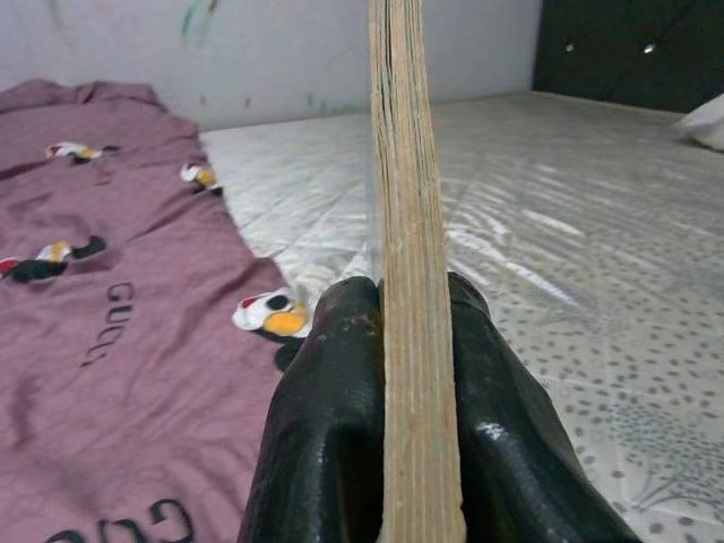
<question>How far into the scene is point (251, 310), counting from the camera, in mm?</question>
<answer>Point (251, 310) sits about 432 mm away.</answer>
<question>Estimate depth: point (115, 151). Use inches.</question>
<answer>Roughly 36.6 in.</answer>
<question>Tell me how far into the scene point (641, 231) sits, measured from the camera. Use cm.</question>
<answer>Point (641, 231) sits about 60.9 cm away.</answer>
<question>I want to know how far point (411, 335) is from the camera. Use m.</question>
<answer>That's 0.063 m.</answer>
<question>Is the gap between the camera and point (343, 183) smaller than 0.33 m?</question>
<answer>Nope.</answer>
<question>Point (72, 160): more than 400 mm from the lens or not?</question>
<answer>Yep.</answer>
